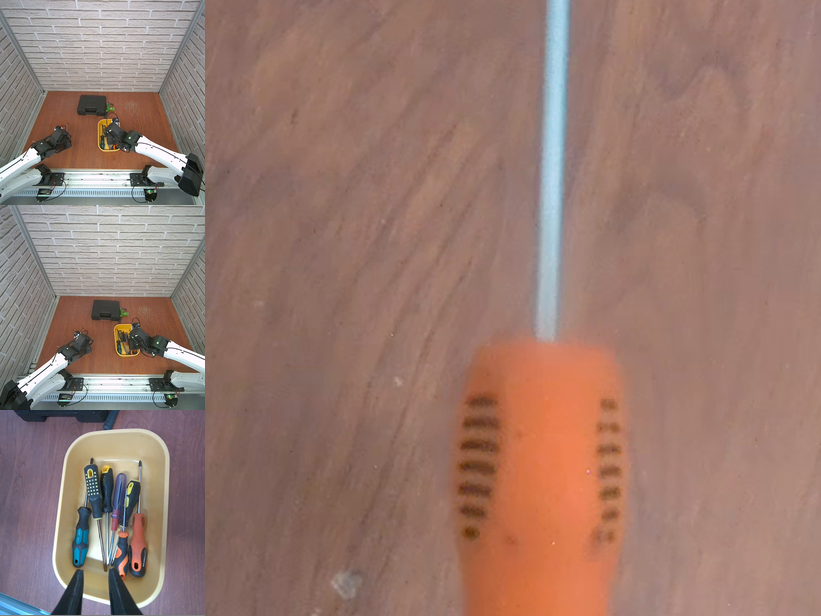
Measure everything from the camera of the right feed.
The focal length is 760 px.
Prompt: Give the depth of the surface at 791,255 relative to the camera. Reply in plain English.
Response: Somewhere near 194 millimetres.

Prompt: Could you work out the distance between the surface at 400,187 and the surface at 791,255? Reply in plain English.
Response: About 98 millimetres, straight-line.

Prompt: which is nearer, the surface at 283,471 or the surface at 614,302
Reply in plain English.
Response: Pretty sure it's the surface at 283,471.

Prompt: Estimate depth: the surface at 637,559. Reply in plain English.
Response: It's roughly 170 millimetres from the lens.

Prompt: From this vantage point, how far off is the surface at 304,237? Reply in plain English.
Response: About 161 millimetres from the camera.

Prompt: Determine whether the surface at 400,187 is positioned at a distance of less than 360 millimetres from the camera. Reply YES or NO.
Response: YES

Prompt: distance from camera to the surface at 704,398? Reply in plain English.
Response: Somewhere near 181 millimetres.

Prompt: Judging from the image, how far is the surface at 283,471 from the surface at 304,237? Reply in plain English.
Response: About 45 millimetres, straight-line.

